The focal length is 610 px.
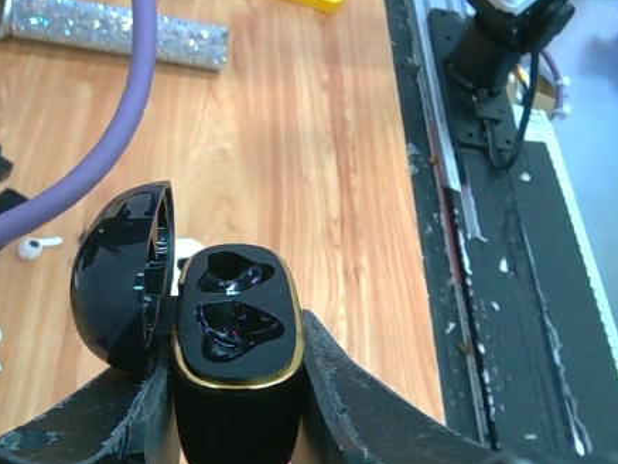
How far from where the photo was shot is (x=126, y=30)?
523 millimetres

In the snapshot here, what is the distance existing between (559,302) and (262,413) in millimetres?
487

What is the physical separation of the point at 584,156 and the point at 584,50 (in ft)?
0.59

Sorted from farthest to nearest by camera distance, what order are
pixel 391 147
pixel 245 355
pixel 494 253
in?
pixel 391 147
pixel 494 253
pixel 245 355

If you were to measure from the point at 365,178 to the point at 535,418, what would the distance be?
9.23 inches

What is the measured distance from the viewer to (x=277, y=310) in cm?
11.0

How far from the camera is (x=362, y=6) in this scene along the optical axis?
691 mm

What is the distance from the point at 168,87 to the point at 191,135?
58mm

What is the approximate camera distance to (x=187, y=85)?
21.62 inches

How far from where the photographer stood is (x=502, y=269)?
537 millimetres

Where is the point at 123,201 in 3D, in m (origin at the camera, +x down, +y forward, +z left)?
(-0.006, 0.109, 0.034)

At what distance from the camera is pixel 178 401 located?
0.323 feet

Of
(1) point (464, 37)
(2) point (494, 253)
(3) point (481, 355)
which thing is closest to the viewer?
(3) point (481, 355)

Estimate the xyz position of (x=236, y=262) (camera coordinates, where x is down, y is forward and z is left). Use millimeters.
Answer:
(6, 125, 15)

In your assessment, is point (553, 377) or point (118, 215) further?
point (553, 377)

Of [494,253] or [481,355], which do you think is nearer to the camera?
[481,355]

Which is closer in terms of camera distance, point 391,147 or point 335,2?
point 391,147

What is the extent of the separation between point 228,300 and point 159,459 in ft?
0.11

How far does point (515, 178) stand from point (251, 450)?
54.5 cm

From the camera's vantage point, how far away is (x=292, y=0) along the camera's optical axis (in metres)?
0.66

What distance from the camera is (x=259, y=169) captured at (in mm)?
521

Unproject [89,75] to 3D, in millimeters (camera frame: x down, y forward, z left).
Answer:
(-138, 523, 193)

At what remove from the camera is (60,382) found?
37.7 centimetres
